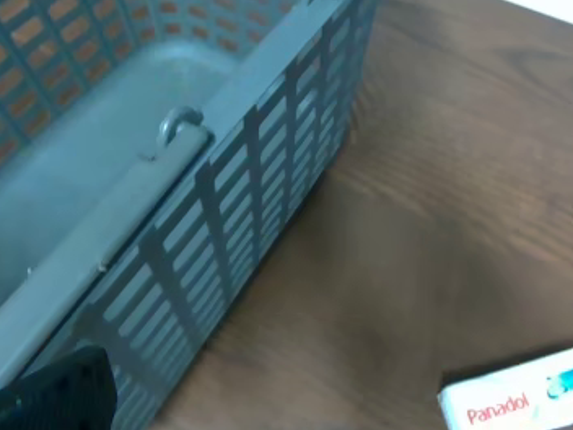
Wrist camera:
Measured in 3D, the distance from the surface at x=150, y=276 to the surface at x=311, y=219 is 26 centimetres.
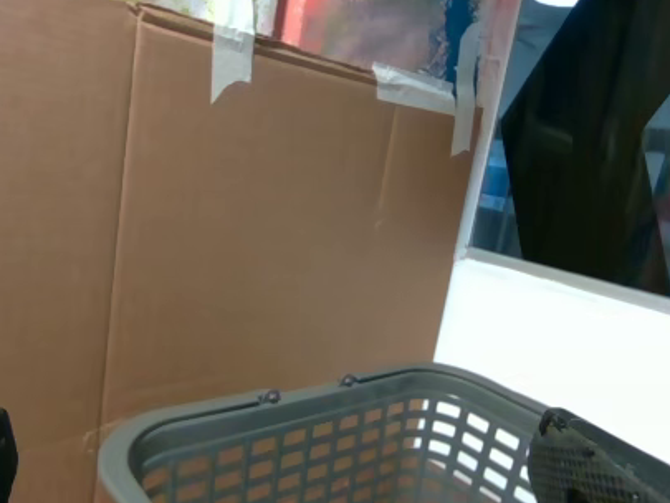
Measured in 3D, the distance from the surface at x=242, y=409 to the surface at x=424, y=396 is 25 centimetres.
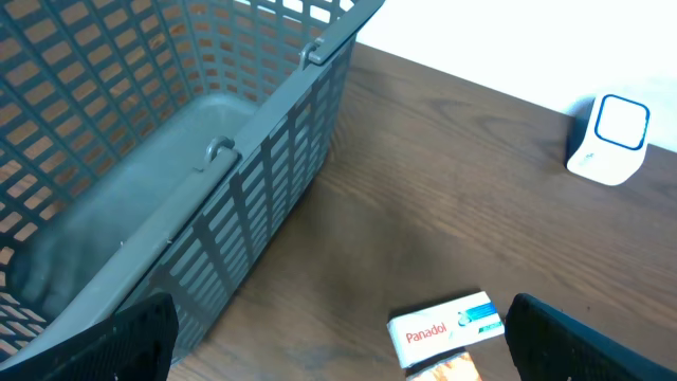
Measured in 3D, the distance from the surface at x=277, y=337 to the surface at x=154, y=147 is 31 centimetres.
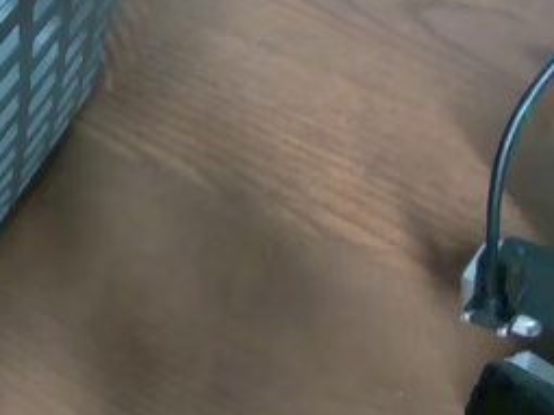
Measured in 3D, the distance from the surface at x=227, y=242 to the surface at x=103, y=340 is 11 centimetres.
